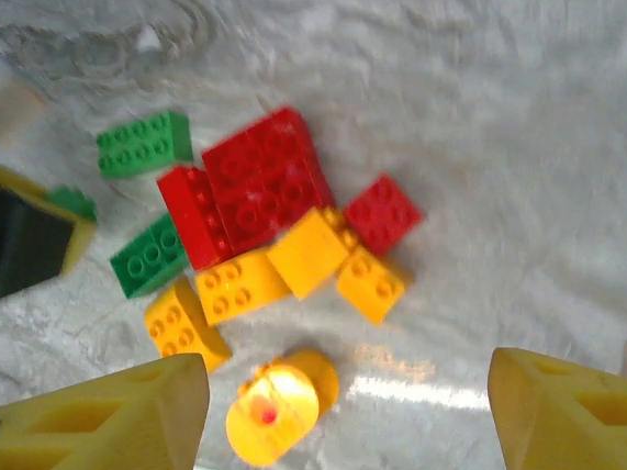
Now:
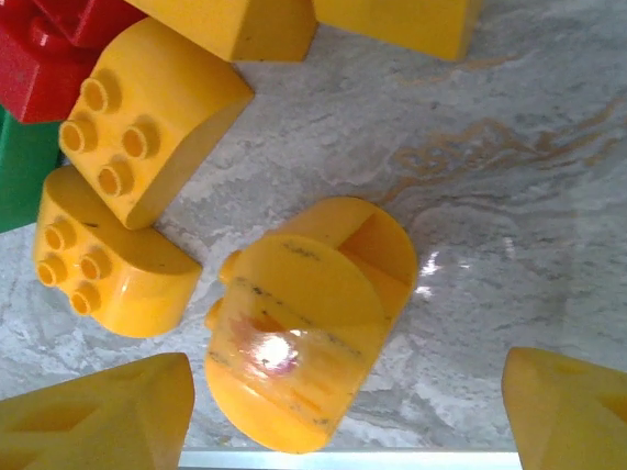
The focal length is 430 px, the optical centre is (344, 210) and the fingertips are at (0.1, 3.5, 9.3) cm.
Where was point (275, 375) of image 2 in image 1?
[263, 424]
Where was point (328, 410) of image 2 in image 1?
[280, 447]
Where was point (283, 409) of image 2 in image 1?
[260, 442]
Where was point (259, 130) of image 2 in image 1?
[291, 308]
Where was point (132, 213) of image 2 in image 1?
[218, 322]
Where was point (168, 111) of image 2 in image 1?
[259, 291]
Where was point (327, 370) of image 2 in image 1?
[287, 428]
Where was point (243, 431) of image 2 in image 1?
[236, 451]
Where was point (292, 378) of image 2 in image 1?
[270, 427]
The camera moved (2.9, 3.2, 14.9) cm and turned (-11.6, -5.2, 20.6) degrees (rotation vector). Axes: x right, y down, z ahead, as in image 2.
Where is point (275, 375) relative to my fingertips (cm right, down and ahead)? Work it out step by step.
Same point in image 1: (263, 424)
Lens distortion: small
Corrected for the turn = (263, 424) rotated by (11.6, 5.2, -20.6) degrees = (366, 331)
Disparity in x = 366 - 275 = 91 px
Pixels from centre = 366 - 344 = 22 px
Depth = (focal length * move right - pixels from centre * move ahead) / disparity = (430 * 2.9 - 22 * 14.9) / 91 = (1247 - 327.8) / 91 = 919.2 / 91 = 10.1 cm
Right of the camera = (x - centre x) * depth / focal length = (275 - 344) * 10.1 / 430 = -1.6 cm
Down from the camera = (y - centre y) * depth / focal length = (375 - 210) * 10.1 / 430 = 3.9 cm
From the fingertips = (right, down, depth) - fingertips = (-1.6, 3.9, 10.1) - (0.1, 3.5, 9.3) = (-1.7, 0.4, 0.8) cm
Between the fingers? maybe
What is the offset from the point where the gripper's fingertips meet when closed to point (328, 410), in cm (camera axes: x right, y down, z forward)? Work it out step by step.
Same point in image 1: (280, 447)
Lens distortion: small
Corrected for the turn = (280, 447) rotated by (11.6, 5.2, -20.6) degrees = (388, 345)
Disparity in y = 345 - 410 = -65 px
Pixels from centre = 345 - 210 = 135 px
Depth = (focal length * move down - pixels from centre * move ahead) / disparity = (430 * 3.2 - 135 * 14.9) / (-65) = (1376 - 2011.5) / (-65) = -635.5 / (-65) = 9.8 cm
Right of the camera = (x - centre x) * depth / focal length = (328 - 344) * 9.8 / 430 = -0.4 cm
Down from the camera = (y - centre y) * depth / focal length = (410 - 210) * 9.8 / 430 = 4.6 cm
From the fingertips = (right, down, depth) - fingertips = (-0.4, 4.6, 9.8) - (0.1, 3.5, 9.3) = (-0.5, 1.1, 0.5) cm
Between the fingers? maybe
